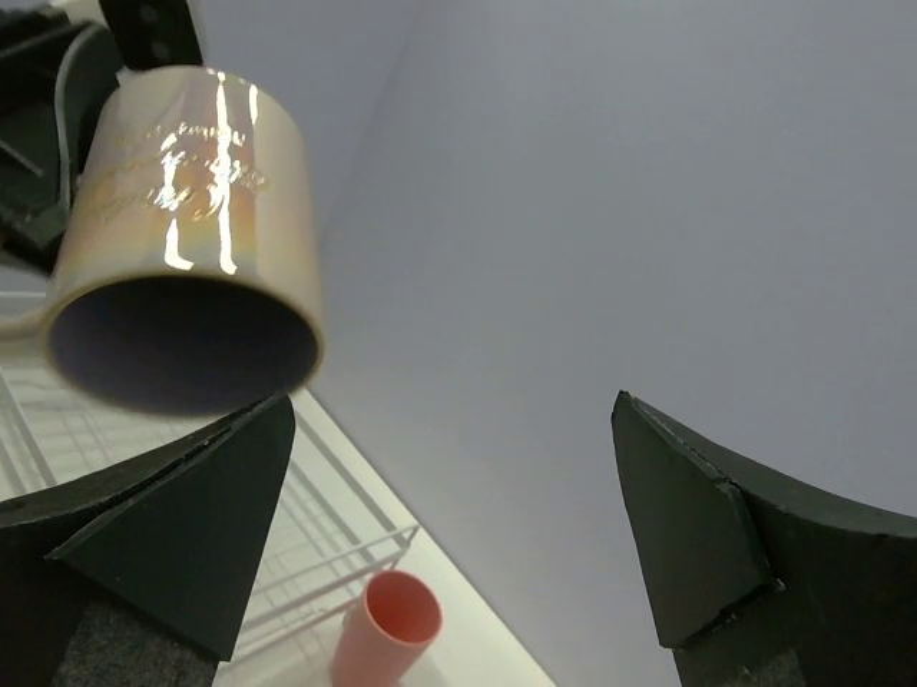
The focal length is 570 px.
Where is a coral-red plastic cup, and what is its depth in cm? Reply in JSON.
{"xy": [377, 637], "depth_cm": 47.1}
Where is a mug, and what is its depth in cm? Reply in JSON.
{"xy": [182, 308], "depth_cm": 22.6}
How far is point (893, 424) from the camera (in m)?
0.46
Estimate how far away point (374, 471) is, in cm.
81.8
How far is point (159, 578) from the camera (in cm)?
8.8
